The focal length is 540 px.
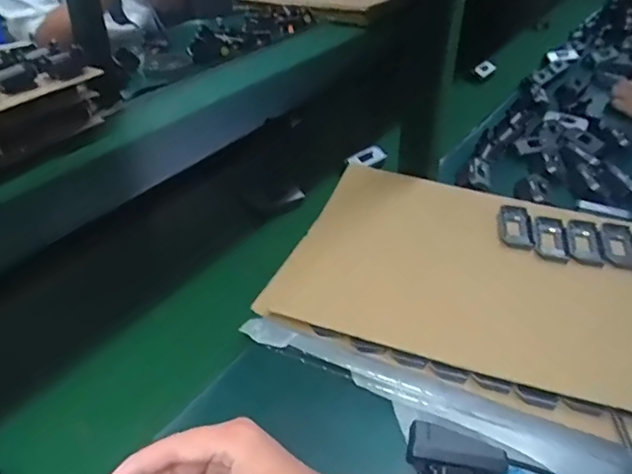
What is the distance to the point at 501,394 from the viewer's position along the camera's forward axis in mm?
481

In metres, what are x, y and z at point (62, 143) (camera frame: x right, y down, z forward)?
(-0.452, -0.167, 0.959)

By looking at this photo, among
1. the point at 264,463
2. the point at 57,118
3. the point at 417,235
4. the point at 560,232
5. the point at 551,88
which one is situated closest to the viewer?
the point at 264,463

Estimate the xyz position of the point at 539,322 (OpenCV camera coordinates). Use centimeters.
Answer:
(28.5, 10.9, 68.6)

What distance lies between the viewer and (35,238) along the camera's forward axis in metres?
0.949

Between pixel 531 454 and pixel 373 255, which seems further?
pixel 373 255

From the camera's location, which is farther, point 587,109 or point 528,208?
point 587,109

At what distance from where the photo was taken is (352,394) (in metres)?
0.530

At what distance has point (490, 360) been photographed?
0.754 m

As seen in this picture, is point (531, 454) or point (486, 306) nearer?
point (531, 454)

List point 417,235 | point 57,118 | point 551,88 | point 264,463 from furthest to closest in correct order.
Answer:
point 551,88 > point 57,118 > point 417,235 > point 264,463

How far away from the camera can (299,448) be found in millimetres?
513

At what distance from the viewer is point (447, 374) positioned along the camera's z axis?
49.3 centimetres

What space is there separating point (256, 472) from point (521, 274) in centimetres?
42.4

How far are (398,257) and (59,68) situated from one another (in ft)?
2.163

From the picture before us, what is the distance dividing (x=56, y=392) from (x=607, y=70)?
1.236 metres

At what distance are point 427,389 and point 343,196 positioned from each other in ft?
1.026

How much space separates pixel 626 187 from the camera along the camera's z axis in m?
0.800

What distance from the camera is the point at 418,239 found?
707 millimetres

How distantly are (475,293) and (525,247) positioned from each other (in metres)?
0.112

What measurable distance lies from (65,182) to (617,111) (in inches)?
40.54

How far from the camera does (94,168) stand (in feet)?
3.283

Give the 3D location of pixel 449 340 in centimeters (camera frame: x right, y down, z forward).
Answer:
(19.0, 14.8, 76.7)
